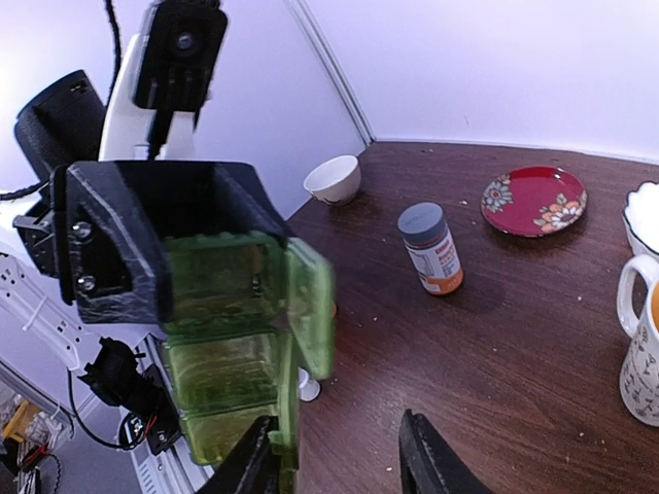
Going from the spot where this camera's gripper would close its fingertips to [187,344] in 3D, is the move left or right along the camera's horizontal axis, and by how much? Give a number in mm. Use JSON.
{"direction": "left", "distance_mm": 48}

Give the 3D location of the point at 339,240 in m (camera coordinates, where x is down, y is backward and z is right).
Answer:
(-0.007, -0.605, 0.008)

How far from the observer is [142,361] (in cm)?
59.6

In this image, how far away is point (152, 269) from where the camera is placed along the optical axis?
7.9 cm

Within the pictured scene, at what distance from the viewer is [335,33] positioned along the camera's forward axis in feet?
2.343

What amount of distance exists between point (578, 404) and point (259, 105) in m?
0.762

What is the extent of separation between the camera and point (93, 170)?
0.347 ft

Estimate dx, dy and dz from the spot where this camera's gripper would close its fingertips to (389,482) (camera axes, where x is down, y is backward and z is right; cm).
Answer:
(17.0, -18.2, 5.0)

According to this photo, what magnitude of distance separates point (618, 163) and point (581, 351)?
0.338 metres

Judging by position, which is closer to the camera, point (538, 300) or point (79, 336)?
point (538, 300)

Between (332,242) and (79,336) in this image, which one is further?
(332,242)

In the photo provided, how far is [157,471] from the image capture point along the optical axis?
38.1 cm

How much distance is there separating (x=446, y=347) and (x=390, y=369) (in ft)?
0.220

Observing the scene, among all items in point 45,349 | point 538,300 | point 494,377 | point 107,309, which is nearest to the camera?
point 107,309

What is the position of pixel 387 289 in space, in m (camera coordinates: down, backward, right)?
(0.061, -0.468, 0.072)

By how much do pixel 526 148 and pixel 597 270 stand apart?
12.02 inches

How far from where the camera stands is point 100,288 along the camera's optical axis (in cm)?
11.5

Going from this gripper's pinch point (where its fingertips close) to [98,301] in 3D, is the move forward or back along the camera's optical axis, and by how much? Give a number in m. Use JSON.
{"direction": "forward", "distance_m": 0.018}

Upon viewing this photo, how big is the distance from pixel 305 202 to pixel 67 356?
2.040 ft

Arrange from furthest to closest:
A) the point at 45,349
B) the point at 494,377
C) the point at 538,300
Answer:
the point at 45,349
the point at 538,300
the point at 494,377

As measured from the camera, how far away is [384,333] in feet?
1.362

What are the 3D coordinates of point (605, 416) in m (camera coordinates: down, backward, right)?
(0.152, -0.217, 0.239)

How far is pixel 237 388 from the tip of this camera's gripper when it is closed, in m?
0.038

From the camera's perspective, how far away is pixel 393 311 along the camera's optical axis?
43.5 cm

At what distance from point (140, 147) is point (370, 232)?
0.465 meters

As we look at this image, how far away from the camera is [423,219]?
36.5 cm

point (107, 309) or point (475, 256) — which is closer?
point (107, 309)
